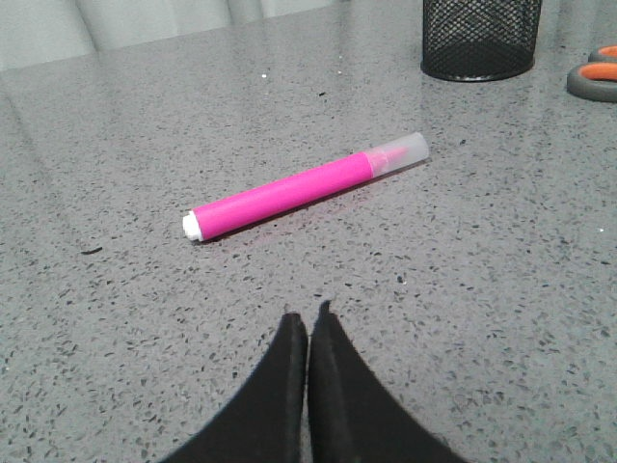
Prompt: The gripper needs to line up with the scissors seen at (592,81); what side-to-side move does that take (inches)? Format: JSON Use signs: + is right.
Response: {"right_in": 7.0}

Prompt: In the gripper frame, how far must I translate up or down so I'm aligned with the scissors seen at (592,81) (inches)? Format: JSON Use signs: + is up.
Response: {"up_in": 1.7}

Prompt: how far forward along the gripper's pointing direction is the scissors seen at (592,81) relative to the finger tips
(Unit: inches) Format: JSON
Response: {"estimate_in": 8.0}

